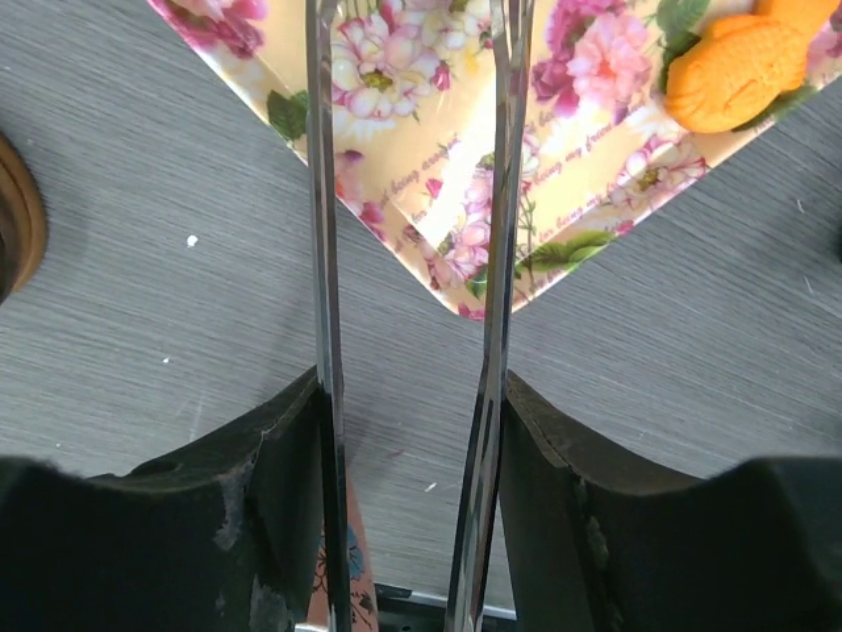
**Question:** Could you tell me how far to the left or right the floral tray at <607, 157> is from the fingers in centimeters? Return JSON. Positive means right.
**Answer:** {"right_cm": 7.6}

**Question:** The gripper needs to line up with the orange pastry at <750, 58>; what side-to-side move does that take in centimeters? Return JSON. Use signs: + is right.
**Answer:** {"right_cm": 11.5}

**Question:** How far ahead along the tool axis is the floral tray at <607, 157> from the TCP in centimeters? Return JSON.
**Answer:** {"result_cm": 9.8}

